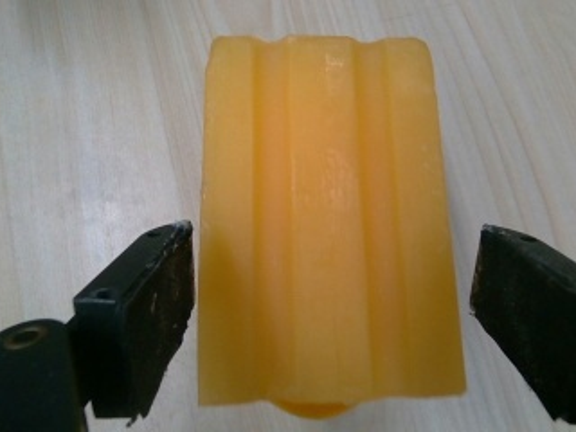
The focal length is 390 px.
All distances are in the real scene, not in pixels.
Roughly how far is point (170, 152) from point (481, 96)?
17.1 cm

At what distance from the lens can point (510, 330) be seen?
0.08 m

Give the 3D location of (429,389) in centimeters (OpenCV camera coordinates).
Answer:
(3.7, 4.6, 10.2)

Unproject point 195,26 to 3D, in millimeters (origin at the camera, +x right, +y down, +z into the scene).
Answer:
(-52, -107, 219)

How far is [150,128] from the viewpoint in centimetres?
20.6

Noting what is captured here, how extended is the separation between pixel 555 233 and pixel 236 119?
17.7 centimetres

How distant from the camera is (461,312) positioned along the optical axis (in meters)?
0.19

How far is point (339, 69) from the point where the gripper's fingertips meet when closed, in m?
0.05

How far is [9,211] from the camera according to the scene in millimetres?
195

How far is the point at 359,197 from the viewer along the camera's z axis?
111 mm

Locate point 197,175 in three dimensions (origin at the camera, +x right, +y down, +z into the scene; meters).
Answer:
(-0.046, -0.021, 0.201)

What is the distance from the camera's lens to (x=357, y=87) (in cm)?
11.9

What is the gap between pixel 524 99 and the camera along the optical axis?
8.37 inches

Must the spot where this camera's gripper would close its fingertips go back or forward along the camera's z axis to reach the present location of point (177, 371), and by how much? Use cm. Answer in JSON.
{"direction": "forward", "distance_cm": 6.9}

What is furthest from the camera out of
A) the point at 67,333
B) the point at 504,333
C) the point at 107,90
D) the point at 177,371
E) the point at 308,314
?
the point at 107,90

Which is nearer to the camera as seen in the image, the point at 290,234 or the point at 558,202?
the point at 290,234

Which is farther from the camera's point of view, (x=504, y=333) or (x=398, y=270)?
(x=398, y=270)

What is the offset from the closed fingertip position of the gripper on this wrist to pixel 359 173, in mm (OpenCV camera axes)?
(10, -19, 1)

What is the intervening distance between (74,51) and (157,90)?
5.2 centimetres

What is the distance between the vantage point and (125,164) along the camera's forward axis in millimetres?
202

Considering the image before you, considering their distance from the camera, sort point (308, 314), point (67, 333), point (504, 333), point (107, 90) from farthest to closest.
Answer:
point (107, 90), point (308, 314), point (504, 333), point (67, 333)

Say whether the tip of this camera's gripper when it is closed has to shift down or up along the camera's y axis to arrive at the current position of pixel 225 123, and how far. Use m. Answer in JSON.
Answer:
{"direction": "up", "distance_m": 0.034}

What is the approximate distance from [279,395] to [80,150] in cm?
16.6

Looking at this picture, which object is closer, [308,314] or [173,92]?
[308,314]

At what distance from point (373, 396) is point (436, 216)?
0.05 meters

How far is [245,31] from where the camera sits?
0.716 feet

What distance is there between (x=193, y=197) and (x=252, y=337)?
0.11 m
